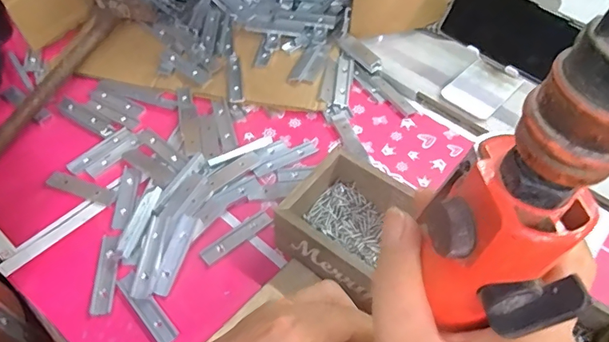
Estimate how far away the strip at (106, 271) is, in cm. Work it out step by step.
Edge pixels: (113, 235), (98, 315)
Physical size ≈ 7.6 cm
Size in the image = sqrt((113 - 98)^2 + (315 - 235)^2) = 81 px
Focal length ≈ 470 px
Depth = focal length * physical size / size in the image = 470 * 7.6 / 81 = 44.1 cm
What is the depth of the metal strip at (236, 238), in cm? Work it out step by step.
Edge pixels: (202, 260), (268, 215)
Physical size ≈ 7.9 cm
Size in the image = sqrt((268 - 202)^2 + (260 - 215)^2) = 80 px
Depth = focal length * physical size / size in the image = 470 * 7.9 / 80 = 46.4 cm
